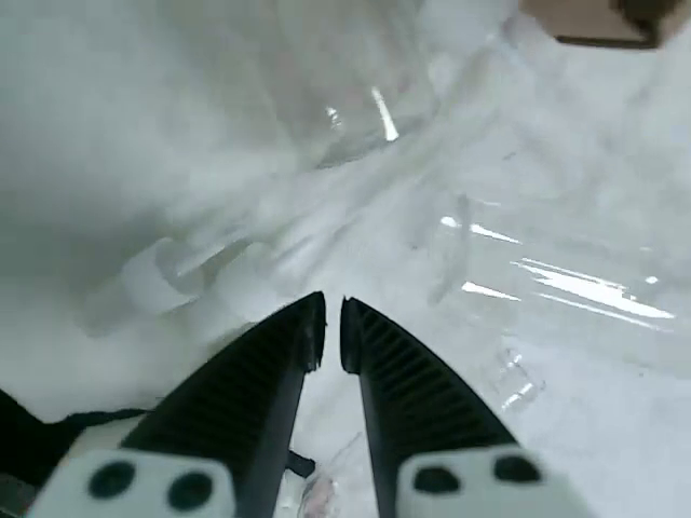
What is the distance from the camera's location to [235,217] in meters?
0.17

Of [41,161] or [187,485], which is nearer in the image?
[187,485]

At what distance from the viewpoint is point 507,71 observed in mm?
153

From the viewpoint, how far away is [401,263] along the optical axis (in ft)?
0.59

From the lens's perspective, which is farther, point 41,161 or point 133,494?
point 41,161

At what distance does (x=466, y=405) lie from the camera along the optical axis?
0.10 metres

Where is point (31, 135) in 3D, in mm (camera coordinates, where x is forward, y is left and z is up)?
(155, 103, 40)

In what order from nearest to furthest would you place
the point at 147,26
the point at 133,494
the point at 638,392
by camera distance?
the point at 133,494 → the point at 147,26 → the point at 638,392

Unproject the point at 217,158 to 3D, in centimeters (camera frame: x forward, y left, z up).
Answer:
(15.9, 4.5, 3.3)

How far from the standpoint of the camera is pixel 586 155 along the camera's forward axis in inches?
6.69

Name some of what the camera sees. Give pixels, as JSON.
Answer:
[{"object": "box", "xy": [588, 22]}]

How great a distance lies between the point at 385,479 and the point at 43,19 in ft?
0.51

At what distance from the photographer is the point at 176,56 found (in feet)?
0.48

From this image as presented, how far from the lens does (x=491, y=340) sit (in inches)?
7.47

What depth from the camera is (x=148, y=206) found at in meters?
0.17

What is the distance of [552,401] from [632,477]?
5.7cm

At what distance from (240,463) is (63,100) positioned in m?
0.13
